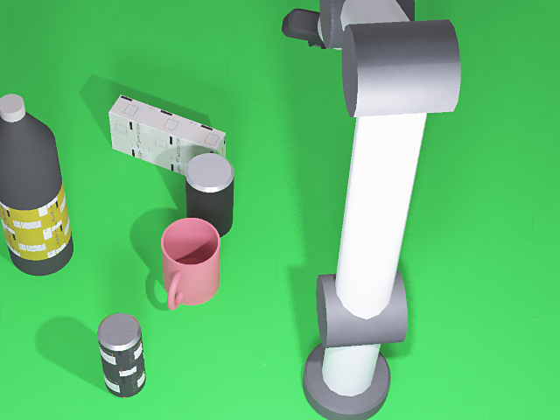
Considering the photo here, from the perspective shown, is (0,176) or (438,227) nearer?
(0,176)

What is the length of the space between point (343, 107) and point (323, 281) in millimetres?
525

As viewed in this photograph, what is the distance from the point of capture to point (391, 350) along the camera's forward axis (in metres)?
1.574

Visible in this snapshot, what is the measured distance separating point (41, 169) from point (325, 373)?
1.429 ft

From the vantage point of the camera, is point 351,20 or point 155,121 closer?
point 351,20

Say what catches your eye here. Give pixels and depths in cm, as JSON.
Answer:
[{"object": "can", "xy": [211, 191], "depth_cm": 156.6}, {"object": "mug", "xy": [191, 249], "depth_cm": 162.3}]

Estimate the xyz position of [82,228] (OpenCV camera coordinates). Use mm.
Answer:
(-279, 27, 1664)

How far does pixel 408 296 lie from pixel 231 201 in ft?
0.908

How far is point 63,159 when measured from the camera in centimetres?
173.4

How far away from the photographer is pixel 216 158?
1.594 m

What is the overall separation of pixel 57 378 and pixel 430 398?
486mm

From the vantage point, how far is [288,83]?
1842 mm

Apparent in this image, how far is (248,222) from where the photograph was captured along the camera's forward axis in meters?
1.684

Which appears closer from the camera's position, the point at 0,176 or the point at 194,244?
the point at 0,176

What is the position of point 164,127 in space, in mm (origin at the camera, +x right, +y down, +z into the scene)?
(-164, -117, 1669)

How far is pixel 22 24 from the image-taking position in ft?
6.197

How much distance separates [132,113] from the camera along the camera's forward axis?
5.516ft

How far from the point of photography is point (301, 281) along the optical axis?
1631 mm
